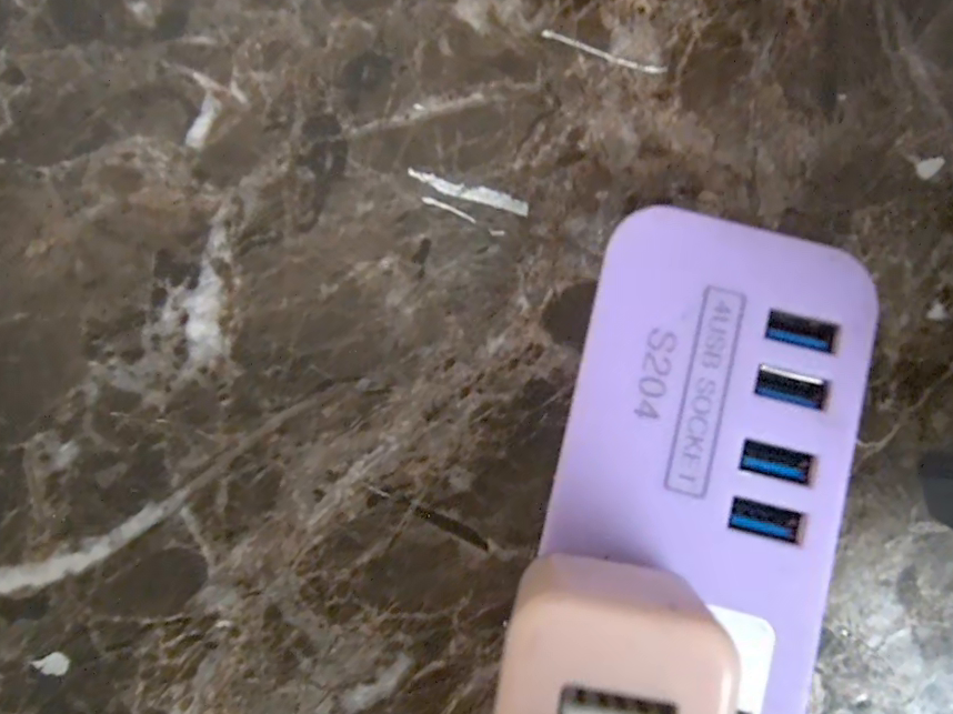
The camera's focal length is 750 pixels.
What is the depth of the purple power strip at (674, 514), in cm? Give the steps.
True span ≈ 4.9 cm
Edges: (552, 492), (834, 543)
Apparent span = √((834 - 552)² + (543 - 492)²) = 287 px
Distance from the camera = focal length × true span / apparent span = 750 × 4.9 / 287 = 12.8 cm
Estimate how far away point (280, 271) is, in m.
0.154
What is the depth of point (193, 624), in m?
0.147
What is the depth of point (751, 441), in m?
0.129
